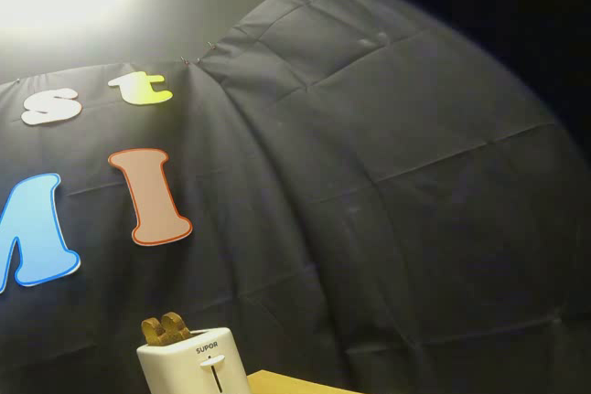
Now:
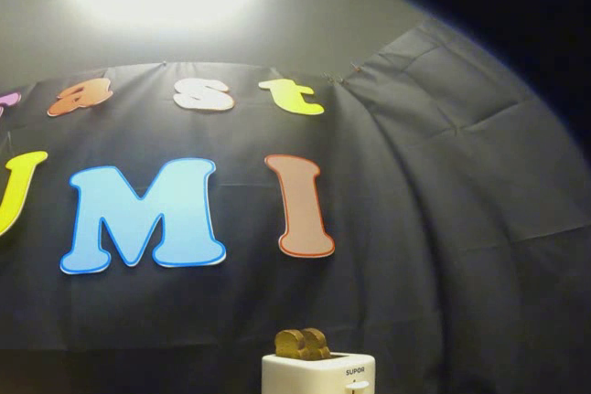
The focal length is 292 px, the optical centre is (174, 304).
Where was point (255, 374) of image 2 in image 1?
[138, 365]
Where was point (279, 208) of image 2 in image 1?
[128, 203]
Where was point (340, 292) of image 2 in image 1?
[208, 268]
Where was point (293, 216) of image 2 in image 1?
[142, 207]
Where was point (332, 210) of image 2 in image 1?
[186, 192]
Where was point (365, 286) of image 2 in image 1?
[232, 258]
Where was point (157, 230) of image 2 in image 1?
[15, 253]
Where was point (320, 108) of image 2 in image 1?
[169, 94]
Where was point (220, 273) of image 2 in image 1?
[82, 279]
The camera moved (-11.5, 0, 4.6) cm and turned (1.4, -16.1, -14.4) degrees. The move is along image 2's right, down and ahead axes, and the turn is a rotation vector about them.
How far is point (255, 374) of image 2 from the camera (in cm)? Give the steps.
Match in image 1: (138, 365)
Lens distortion: too large to triangulate
Estimated depth ≈ 61.9 cm
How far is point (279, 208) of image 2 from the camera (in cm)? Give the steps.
Match in image 1: (128, 203)
Lens distortion: too large to triangulate
Estimated depth ≈ 67.7 cm
